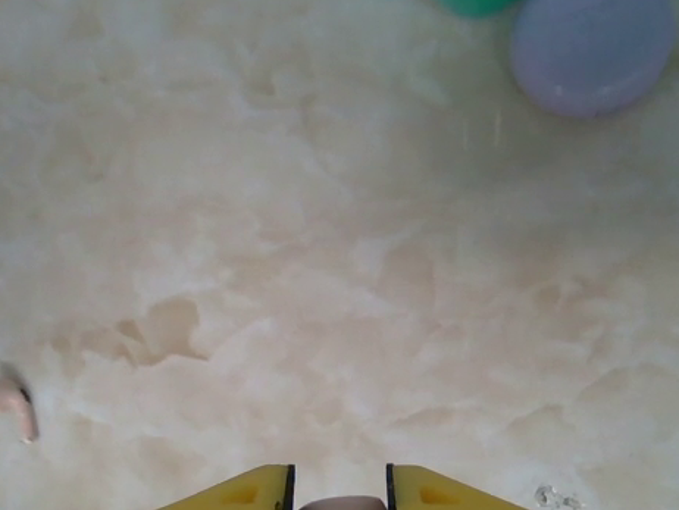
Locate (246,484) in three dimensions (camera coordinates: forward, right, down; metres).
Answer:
(0.081, -0.013, 0.033)

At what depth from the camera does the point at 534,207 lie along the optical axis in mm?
202

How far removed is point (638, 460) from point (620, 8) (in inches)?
5.66

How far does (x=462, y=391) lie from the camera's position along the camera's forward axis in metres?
0.20

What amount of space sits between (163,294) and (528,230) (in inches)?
5.81

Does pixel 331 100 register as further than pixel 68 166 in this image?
No

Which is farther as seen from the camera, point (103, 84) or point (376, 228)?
point (103, 84)

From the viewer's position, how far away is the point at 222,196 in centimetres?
23.9

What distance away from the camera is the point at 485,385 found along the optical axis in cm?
20.1

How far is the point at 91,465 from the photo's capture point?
0.805 ft

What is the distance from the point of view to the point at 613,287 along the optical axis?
19.2 cm

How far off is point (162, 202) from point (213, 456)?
0.11 m

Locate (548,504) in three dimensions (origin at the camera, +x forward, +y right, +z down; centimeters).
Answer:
(19.1, 7.1, 8.4)

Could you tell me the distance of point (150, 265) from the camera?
9.67 inches

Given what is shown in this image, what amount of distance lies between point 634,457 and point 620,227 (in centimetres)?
7.6

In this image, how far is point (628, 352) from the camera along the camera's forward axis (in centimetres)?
18.9

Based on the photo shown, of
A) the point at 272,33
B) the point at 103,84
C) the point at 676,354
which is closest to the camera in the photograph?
the point at 676,354

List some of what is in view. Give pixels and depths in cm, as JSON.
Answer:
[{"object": "table", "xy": [310, 244], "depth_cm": 22.5}]
